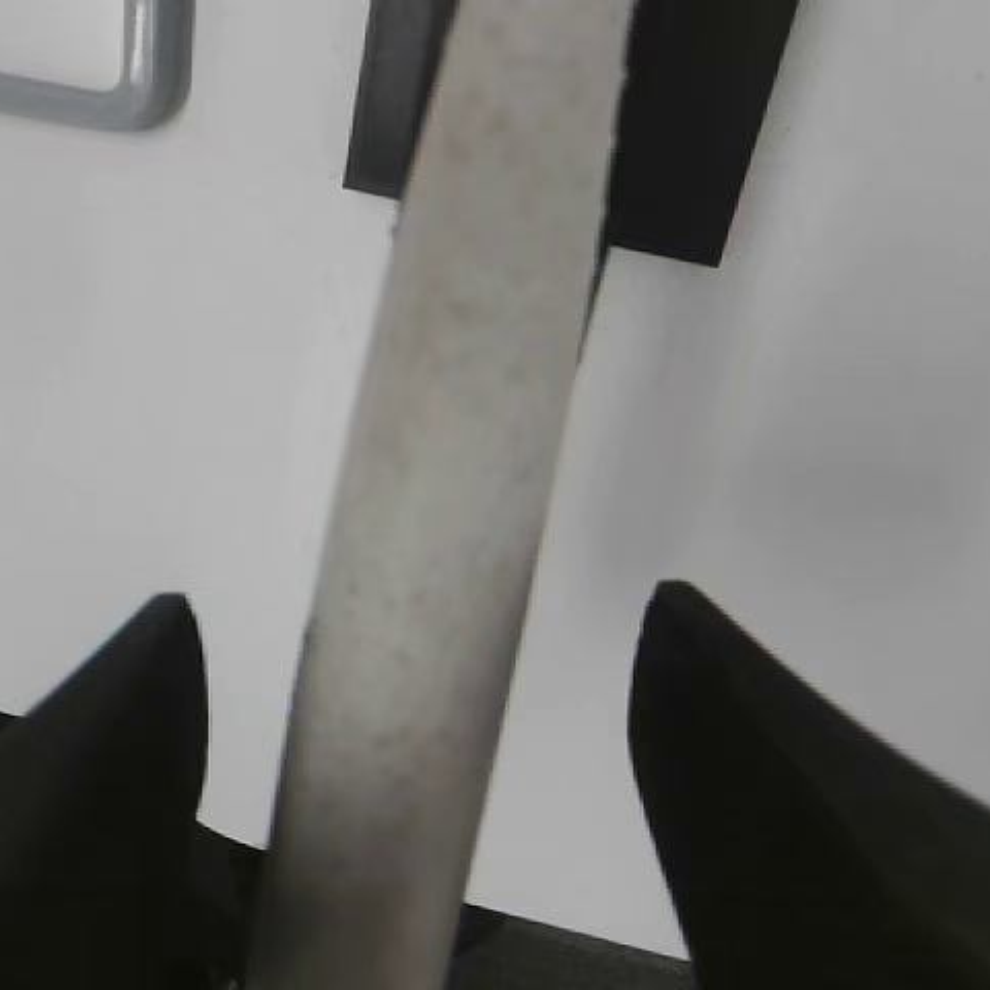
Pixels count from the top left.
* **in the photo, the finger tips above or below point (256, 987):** above
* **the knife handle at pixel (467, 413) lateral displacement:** right 0.3 cm
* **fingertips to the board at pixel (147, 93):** left 5.2 cm, up 5.5 cm and forward 11.5 cm
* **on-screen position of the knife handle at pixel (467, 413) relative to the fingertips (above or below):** above
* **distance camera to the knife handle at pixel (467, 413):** 7.1 cm
